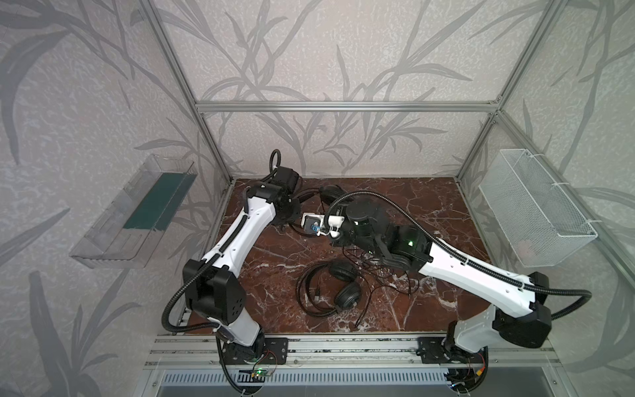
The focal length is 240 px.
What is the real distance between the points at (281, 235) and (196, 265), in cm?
58.4
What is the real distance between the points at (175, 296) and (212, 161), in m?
0.867
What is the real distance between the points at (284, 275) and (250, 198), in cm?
45.7
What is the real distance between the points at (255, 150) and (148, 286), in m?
0.669
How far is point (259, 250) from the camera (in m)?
0.980
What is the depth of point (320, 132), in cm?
108.4
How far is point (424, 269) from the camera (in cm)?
44.6
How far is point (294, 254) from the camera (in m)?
0.968
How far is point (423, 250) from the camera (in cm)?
44.3
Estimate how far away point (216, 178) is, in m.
1.190
